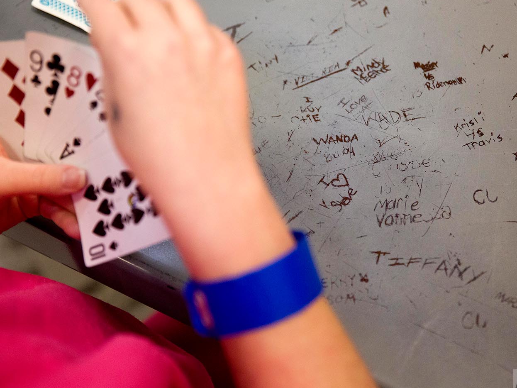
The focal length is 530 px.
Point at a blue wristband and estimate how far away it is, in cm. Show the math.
Position in the image: (254, 295)
Edges: (191, 320), (315, 271)
Apparent size = sqrt((315 - 191)^2 + (320 - 271)^2) = 133 px
Real size: about 6.5 cm
Distance from the camera = focal length * real size / apparent size = 530 * 6.5 / 133 = 25.9 cm
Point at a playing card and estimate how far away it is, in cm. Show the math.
Position in the image: (43, 85)
Edges: (32, 157), (50, 35)
Apparent size = sqrt((50 - 32)^2 + (157 - 35)^2) = 123 px
Real size: about 7.3 cm
Distance from the camera = focal length * real size / apparent size = 530 * 7.3 / 123 = 31.5 cm
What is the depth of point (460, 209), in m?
0.35
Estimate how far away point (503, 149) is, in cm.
37.4
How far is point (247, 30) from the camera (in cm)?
43.9
